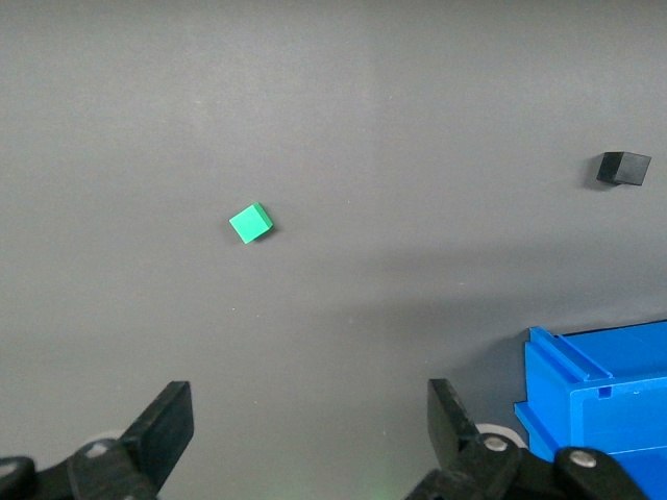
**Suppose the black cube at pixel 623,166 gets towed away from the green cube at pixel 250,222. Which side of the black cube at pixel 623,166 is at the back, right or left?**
Left

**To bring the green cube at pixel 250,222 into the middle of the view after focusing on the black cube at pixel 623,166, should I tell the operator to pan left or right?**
Left

